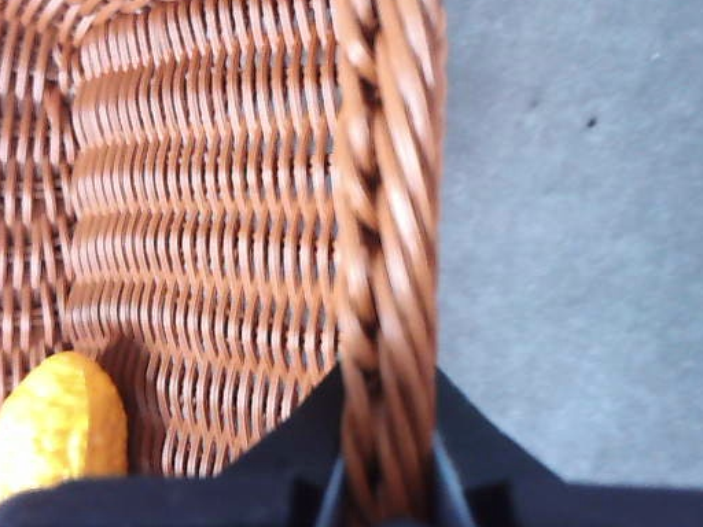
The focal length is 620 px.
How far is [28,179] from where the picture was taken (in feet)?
0.792

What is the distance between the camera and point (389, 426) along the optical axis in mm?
90

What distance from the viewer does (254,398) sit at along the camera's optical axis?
7.58 inches

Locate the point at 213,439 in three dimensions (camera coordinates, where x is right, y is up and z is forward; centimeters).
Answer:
(-4.3, -5.6, 20.2)

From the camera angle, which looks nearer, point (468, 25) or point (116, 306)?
point (116, 306)

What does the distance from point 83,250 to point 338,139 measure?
0.176 m

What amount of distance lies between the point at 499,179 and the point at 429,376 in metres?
0.175

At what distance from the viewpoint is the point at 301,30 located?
0.191 metres

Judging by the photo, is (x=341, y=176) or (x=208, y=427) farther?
(x=208, y=427)

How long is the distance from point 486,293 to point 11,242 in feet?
0.597

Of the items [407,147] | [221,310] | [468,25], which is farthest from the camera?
[468,25]

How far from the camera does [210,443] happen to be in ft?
0.663

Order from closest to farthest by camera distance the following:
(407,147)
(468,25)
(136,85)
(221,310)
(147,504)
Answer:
(147,504) → (407,147) → (221,310) → (136,85) → (468,25)

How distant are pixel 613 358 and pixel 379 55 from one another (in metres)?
0.179

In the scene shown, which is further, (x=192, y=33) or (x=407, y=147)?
(x=192, y=33)

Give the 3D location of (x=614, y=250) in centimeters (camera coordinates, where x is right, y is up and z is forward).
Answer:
(10.0, 0.5, 23.0)

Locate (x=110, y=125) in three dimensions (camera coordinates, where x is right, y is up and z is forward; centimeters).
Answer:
(-8.8, 5.1, 23.4)

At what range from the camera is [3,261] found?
236 mm

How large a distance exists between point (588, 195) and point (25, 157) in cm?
21.5

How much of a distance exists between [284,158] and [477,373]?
119mm

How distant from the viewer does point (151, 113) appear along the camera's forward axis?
0.725 feet

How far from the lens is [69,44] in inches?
9.63

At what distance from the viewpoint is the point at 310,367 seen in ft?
0.602
